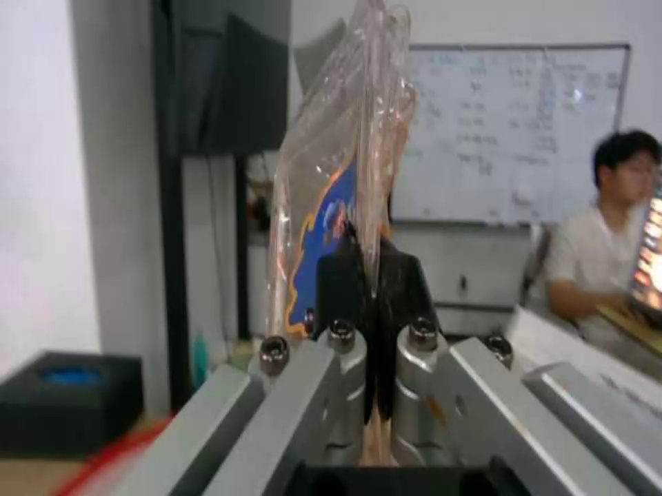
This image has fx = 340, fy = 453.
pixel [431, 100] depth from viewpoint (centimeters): 269
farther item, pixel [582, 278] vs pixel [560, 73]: pixel [560, 73]
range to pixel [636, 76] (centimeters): 260
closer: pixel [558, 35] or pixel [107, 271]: pixel [107, 271]
